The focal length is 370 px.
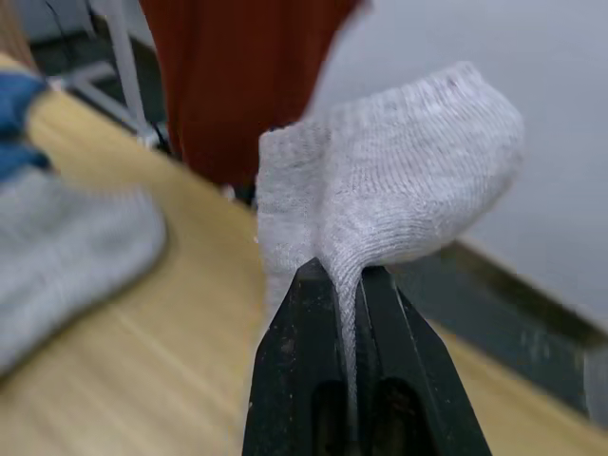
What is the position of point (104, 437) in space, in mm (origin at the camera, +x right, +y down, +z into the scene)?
(-96, 103, 177)

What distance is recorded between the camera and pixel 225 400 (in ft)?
0.633

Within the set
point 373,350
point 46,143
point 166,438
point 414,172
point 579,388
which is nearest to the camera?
point 373,350

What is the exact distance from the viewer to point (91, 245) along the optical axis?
0.747ft

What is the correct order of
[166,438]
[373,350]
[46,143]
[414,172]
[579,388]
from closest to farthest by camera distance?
[373,350], [414,172], [166,438], [46,143], [579,388]

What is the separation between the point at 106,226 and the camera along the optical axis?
0.780 feet

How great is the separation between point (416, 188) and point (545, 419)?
0.212 metres

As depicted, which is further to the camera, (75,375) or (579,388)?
(579,388)

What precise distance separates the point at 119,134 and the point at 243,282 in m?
0.173

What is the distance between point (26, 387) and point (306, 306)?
19.5 centimetres

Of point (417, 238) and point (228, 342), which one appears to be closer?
point (417, 238)

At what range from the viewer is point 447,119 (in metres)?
0.095

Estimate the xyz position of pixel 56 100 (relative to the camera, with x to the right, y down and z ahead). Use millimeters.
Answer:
(-214, -108, 317)

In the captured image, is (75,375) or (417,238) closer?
(417,238)

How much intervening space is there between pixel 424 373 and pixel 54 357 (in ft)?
0.689

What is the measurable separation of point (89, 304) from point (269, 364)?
0.194 metres

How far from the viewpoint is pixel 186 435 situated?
17.9 centimetres

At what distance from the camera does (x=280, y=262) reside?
11.7cm

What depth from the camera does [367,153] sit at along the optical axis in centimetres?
9.8

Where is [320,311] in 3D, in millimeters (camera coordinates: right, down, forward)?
(3, 16, 68)

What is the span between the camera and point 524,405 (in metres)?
0.217

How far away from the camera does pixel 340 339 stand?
0.209ft

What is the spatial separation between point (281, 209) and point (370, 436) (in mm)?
71
